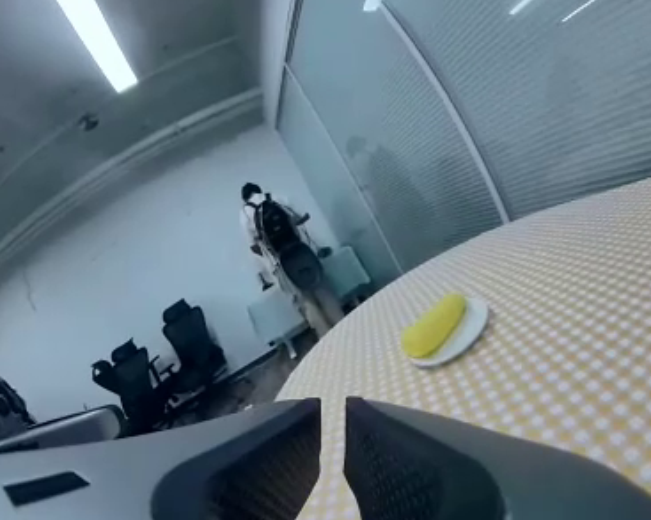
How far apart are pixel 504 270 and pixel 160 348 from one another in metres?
3.362

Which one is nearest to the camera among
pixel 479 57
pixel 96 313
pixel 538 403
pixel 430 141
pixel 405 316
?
pixel 538 403

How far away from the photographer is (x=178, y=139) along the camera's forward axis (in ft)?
8.440

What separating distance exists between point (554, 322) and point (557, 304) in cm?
3.9

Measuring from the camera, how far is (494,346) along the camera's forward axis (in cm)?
30.1

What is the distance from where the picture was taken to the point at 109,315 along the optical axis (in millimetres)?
2665

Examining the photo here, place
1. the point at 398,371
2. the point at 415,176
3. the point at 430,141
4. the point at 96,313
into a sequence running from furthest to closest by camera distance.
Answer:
the point at 96,313
the point at 415,176
the point at 430,141
the point at 398,371

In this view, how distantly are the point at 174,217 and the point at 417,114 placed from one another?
280.9 cm

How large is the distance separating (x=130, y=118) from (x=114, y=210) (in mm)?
1097

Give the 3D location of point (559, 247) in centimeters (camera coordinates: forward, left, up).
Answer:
(41.3, -44.5, 2.7)

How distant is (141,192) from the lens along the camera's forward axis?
111.12 inches

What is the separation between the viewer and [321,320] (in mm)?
2425

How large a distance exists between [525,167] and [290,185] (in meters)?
2.614

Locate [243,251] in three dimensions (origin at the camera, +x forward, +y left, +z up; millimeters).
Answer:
(2996, 930, 103)

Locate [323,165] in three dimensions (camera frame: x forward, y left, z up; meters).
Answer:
(2.346, 0.018, 0.846)

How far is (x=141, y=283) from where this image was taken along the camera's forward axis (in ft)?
9.090

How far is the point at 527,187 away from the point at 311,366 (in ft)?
3.102

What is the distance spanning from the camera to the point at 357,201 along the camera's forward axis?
2.118 meters

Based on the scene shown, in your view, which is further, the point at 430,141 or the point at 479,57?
the point at 430,141

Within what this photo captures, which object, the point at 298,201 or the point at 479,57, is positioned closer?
the point at 479,57

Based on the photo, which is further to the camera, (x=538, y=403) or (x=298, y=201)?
(x=298, y=201)

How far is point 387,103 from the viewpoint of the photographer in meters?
1.237

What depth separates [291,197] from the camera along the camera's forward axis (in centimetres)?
308.1
